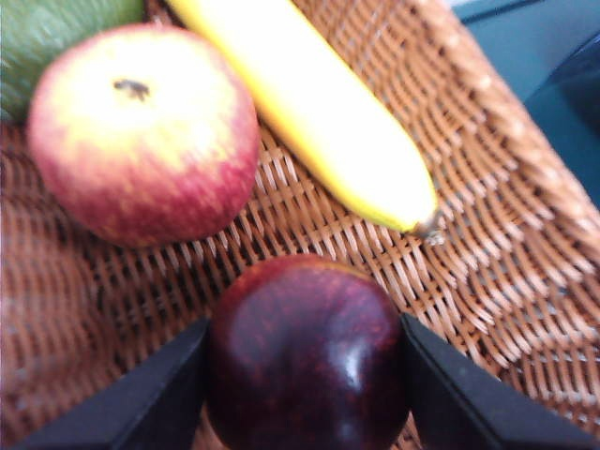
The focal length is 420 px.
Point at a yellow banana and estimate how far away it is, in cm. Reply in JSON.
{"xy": [319, 112], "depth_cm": 16.0}
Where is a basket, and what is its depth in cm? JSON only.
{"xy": [487, 187], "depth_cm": 15.7}
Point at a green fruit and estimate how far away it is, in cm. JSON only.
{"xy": [47, 32], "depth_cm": 15.0}
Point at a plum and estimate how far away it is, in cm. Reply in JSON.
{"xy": [308, 352], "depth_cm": 10.6}
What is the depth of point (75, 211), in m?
0.13
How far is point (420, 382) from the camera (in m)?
0.10
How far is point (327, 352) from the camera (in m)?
0.10
